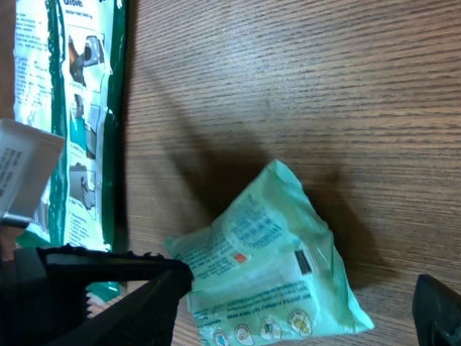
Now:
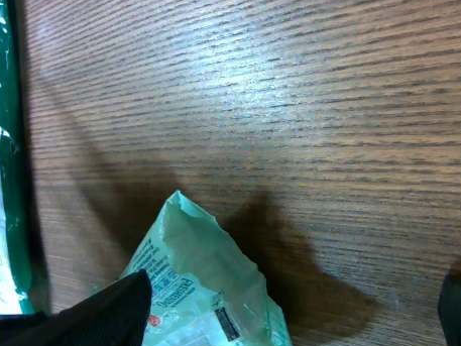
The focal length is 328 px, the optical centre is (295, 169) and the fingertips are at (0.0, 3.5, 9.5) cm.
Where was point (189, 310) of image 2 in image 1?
[271, 251]
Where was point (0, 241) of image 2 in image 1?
[96, 200]
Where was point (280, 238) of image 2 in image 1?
[341, 190]
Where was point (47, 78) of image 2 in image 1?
[149, 67]
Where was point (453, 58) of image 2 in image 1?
out of view
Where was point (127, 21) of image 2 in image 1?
[225, 23]
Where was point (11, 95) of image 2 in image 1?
[118, 81]
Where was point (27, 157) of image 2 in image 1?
[123, 132]
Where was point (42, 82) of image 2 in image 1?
[144, 70]
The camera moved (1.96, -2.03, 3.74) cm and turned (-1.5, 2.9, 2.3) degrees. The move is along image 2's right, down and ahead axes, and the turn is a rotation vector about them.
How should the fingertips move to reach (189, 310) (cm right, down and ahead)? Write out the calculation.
Same point in image 1: (271, 251)
Lens distortion: small
Corrected for the turn = (271, 251) rotated by (1.5, -2.9, -2.3) degrees = (258, 244)
Parallax in x = 258 − 189 = 69 px
Pixels from centre = 258 − 295 = -37 px
Depth = (focal length × move right − pixels from centre × move ahead) / parallax = (328 × 1.96 − (-37) × 3.74) / 69 = (642.88 − (-138.38)) / 69 = 781.26 / 69 = 11.3 cm
Right of the camera = (x − centre x) × depth / focal length = (189 − 295) × 11.3 / 328 = -3.7 cm
Down from the camera = (y − centre y) × depth / focal length = (310 − 169) × 11.3 / 328 = 4.9 cm
Offset = (right, down, depth) − fingertips = (-3.7, 4.9, 11.3) − (0.0, 3.5, 9.5) = (-3.7, 1.4, 1.8) cm
Between the fingers? no
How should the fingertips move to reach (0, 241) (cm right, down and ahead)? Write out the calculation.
Same point in image 1: (96, 200)
Lens distortion: small
Corrected for the turn = (96, 200) rotated by (1.5, -2.9, -2.3) degrees = (74, 201)
Parallax in x = 74 − 0 = 74 px
Pixels from centre = 74 − 295 = -221 px
Depth = (focal length × move right − pixels from centre × move ahead) / parallax = (328 × 1.96 − (-221) × 3.74) / 74 = (642.88 − (-826.54)) / 74 = 1469.42 / 74 = 19.9 cm
Right of the camera ≈ -18.1 cm
Down from the camera ≈ 4.4 cm
Offset = (right, down, depth) − fingertips = (-18.1, 4.4, 19.9) − (0.0, 3.5, 9.5) = (-18.1, 0.9, 10.4) cm
Between the fingers? no
